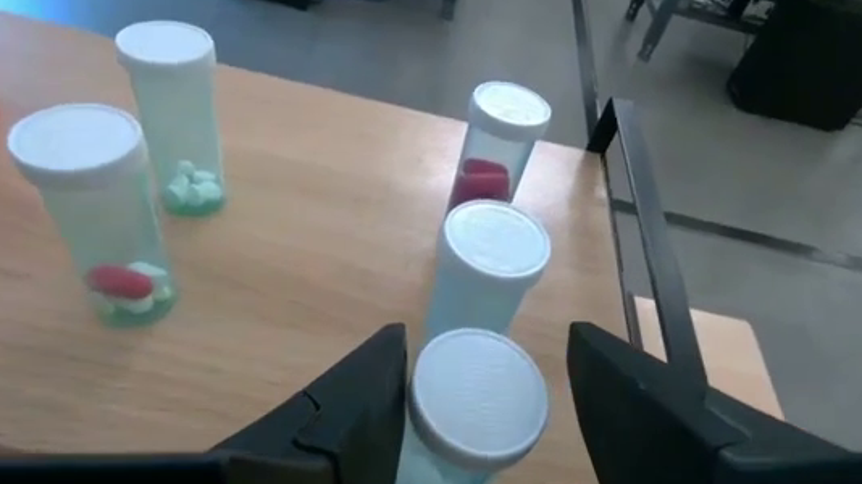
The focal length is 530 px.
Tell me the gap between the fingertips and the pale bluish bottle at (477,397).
Distance from the claw tips to the pale bluish bottle at (477,397) is estimated at 0.02 m.
